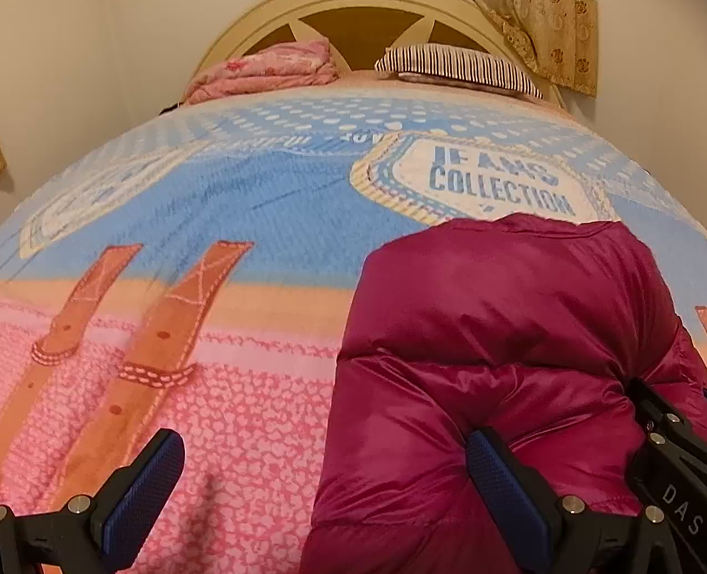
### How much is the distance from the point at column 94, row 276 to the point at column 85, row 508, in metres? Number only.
0.245

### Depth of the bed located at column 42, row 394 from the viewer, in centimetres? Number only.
13.8

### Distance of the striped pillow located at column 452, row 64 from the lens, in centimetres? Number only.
100.9

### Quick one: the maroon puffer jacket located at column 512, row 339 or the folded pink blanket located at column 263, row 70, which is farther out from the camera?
folded pink blanket

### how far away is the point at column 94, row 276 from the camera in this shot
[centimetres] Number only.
22.7

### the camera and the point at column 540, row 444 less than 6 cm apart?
no

